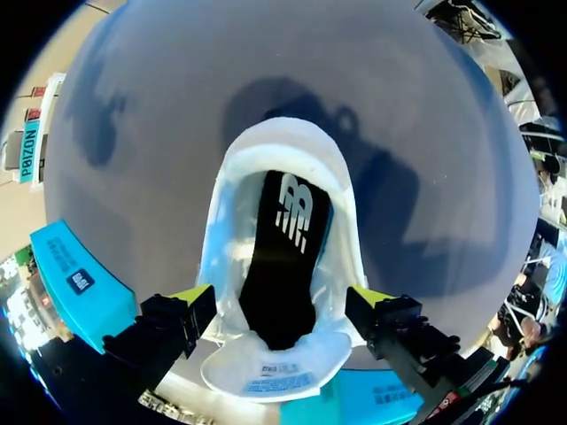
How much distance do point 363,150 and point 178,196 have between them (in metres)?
0.204

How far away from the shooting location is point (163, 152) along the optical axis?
0.582 feet

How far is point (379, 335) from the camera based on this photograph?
60mm

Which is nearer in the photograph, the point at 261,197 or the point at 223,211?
the point at 223,211

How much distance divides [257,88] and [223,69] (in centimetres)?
4.9

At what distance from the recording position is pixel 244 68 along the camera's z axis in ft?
0.487

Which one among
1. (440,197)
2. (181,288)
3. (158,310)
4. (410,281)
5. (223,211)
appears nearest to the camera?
(158,310)

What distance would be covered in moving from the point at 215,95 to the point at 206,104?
1.3 cm

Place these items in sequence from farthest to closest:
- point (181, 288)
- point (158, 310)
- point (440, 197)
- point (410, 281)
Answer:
point (181, 288)
point (410, 281)
point (440, 197)
point (158, 310)

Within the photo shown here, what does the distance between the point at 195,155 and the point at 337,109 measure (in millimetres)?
152

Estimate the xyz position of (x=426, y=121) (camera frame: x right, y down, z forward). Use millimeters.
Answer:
(166, -109, 146)

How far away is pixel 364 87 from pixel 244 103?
0.125 meters

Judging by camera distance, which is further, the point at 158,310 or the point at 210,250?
the point at 210,250

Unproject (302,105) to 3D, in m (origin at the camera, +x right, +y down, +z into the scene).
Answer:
(0.020, -0.107, 0.158)

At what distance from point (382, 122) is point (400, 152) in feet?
0.122

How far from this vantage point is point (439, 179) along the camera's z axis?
6.37 inches

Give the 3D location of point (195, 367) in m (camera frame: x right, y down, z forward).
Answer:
(-0.203, 0.351, 0.296)

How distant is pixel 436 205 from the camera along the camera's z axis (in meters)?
0.171

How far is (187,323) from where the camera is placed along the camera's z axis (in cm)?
6.5

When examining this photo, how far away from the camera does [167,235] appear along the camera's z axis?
8.03 inches

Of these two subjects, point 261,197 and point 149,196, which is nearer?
point 261,197

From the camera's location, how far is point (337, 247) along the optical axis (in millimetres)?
117

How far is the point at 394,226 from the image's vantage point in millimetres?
182
